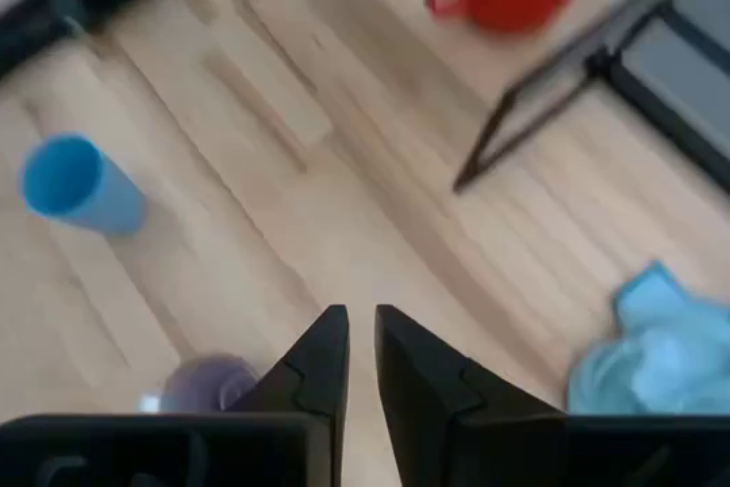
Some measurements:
- Relative to the TCP, is the light blue cup off to the right?
- no
- How much does the wrist need to advance for the fingertips to be even with the light blue cup, in centimeters? Roughly is fine.
- 30 centimeters
